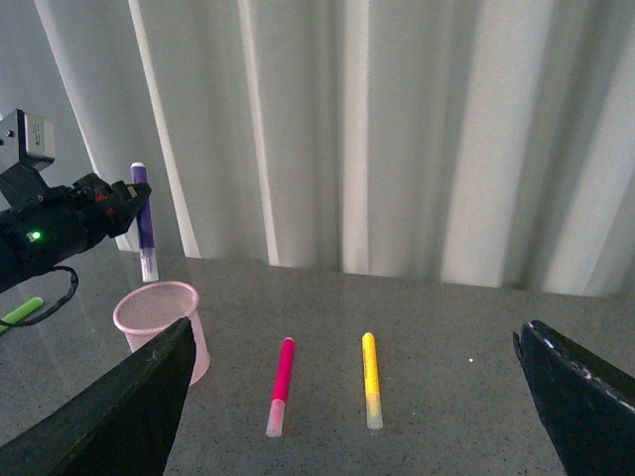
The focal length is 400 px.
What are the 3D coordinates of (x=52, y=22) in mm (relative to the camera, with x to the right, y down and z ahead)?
(-376, -313, 554)

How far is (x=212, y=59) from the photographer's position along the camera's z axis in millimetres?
572

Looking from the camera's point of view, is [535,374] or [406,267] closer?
[535,374]

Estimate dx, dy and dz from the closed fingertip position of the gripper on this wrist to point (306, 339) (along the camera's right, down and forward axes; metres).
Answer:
(-0.023, 0.108, 0.432)

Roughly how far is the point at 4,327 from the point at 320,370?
0.47m

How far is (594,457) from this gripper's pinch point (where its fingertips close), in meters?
0.06

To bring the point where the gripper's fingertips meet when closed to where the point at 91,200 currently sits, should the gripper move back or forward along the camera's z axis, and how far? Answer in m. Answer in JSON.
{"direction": "forward", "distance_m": 0.257}

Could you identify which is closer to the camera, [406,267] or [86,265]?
[406,267]

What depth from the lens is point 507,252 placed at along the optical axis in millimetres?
620

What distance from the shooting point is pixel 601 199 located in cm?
52.3

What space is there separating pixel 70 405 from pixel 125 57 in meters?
0.65

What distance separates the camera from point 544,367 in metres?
0.09

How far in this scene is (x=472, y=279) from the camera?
2.083 ft

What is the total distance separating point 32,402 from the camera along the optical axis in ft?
1.49

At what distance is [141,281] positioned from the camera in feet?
2.20

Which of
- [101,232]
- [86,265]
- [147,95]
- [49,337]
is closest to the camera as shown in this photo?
[101,232]

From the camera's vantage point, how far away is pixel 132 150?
67.1cm

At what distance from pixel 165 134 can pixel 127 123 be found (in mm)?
108

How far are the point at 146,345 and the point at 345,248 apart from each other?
583mm

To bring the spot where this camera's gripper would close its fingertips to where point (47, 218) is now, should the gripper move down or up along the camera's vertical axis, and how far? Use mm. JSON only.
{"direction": "up", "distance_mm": 42}

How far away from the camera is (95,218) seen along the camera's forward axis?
36.0cm

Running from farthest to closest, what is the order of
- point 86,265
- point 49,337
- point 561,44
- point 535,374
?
point 86,265 > point 49,337 > point 561,44 > point 535,374

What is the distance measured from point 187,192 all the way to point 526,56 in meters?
0.52

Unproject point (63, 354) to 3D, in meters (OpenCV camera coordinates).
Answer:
(-0.338, 0.149, 0.520)

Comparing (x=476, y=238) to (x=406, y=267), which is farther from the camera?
(x=406, y=267)

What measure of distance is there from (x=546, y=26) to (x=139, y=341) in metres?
0.55

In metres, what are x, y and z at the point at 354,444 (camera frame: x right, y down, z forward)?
(0.037, 0.202, 0.393)
